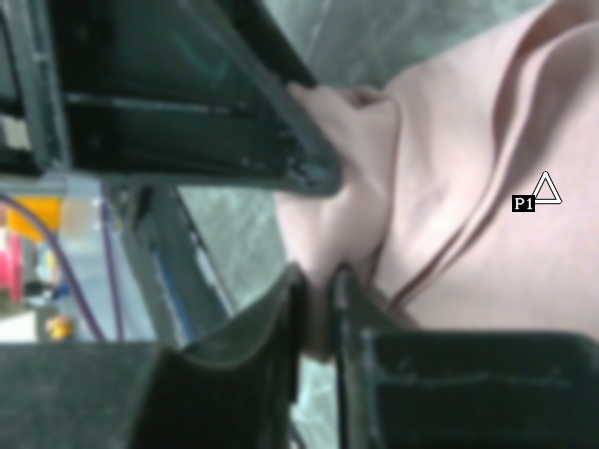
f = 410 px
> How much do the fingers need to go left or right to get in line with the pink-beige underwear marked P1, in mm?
right 61
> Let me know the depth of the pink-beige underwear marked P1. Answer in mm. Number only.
109
